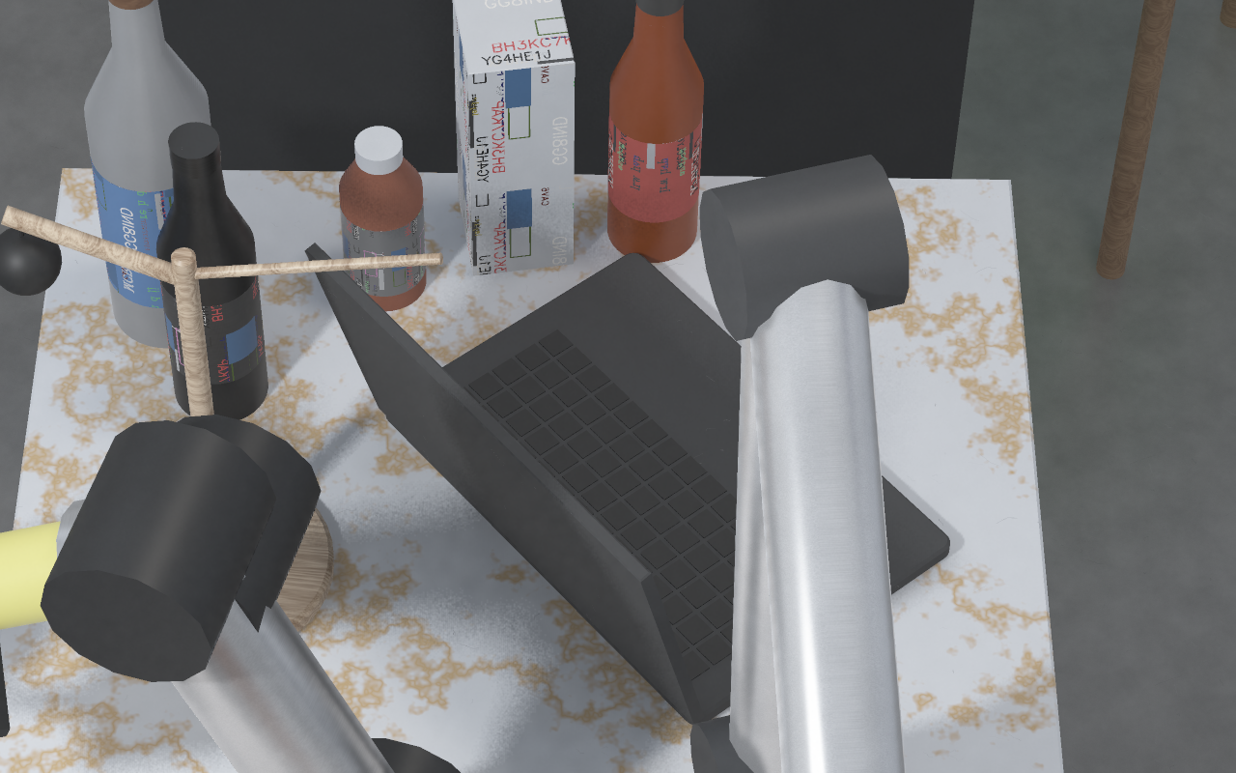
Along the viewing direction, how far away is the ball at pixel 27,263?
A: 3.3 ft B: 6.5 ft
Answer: B
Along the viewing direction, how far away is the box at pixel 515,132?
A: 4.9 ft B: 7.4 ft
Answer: B
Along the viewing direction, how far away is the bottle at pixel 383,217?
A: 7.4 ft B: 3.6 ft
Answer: A
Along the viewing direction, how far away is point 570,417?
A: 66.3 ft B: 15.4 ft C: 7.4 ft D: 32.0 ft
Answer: C
